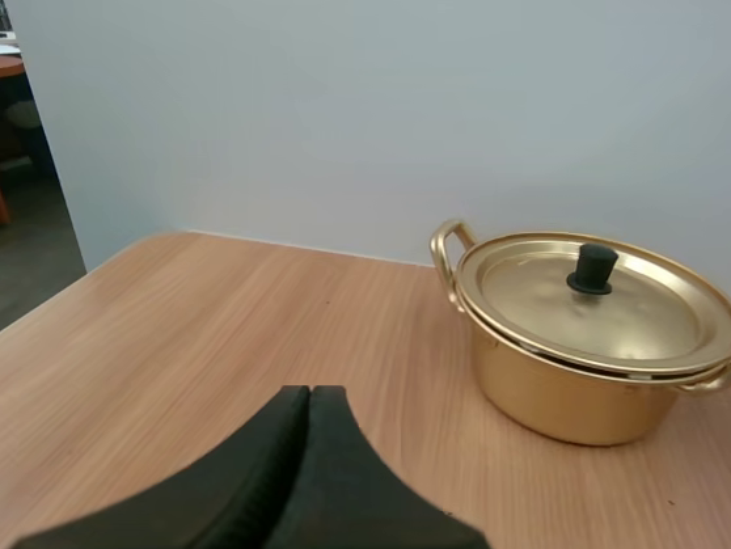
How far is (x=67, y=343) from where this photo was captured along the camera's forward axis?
0.38 metres

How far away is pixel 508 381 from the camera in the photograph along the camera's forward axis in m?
0.30

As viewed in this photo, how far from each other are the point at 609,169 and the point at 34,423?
0.46 m

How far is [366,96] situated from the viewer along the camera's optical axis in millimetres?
444

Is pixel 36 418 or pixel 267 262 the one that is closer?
pixel 36 418

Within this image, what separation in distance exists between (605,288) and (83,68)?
507 mm

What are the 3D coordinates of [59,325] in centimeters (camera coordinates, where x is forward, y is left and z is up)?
(39.5, 23.9, -4.0)

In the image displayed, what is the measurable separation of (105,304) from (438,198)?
30.3 centimetres

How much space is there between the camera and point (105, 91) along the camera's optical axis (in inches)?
19.69

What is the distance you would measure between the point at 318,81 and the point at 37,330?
30.5 cm

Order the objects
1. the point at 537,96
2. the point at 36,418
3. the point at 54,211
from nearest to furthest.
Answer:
the point at 36,418 → the point at 537,96 → the point at 54,211

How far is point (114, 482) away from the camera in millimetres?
270

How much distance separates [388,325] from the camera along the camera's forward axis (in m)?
0.41

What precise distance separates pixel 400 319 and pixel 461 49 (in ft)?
0.73

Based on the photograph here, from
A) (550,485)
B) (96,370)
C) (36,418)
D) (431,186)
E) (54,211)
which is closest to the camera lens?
(550,485)

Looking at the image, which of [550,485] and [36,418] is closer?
[550,485]

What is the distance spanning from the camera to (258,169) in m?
0.50

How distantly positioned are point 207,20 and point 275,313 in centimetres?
26.4

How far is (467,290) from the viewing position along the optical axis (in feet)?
1.05

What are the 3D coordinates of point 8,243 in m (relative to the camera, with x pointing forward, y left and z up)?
(2.011, 1.416, 0.125)

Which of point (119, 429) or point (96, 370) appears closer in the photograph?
point (119, 429)

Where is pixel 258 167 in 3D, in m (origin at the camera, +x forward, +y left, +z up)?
(0.500, 0.104, 0.105)

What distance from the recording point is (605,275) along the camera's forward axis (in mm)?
312
